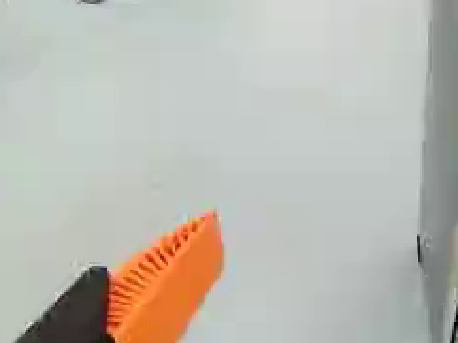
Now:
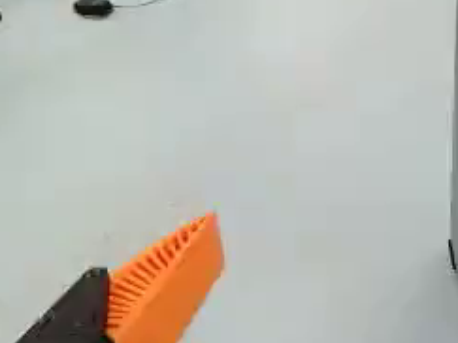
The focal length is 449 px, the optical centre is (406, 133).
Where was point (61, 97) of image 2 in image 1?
[50, 75]
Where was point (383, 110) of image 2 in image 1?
[366, 108]
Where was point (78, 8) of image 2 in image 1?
out of view
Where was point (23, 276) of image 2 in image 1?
out of view
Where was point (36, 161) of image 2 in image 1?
[21, 136]
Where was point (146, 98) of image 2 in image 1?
[134, 83]
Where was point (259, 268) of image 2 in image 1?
[231, 251]
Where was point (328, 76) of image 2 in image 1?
[315, 72]
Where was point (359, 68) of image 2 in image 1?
[345, 67]
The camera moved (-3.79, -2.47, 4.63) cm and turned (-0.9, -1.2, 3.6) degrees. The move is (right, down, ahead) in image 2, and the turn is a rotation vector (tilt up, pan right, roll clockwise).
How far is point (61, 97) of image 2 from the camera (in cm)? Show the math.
In image 1: (50, 75)
Lens distortion: too large to triangulate
Estimated depth: about 170.2 cm
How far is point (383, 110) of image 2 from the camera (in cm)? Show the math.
In image 1: (366, 108)
Lens distortion: small
Corrected for the turn = (366, 108) rotated by (0.9, 1.2, -3.6) degrees = (374, 103)
Disparity in x = 374 - 383 = -9 px, too small to triangulate
Estimated depth: about 156.7 cm
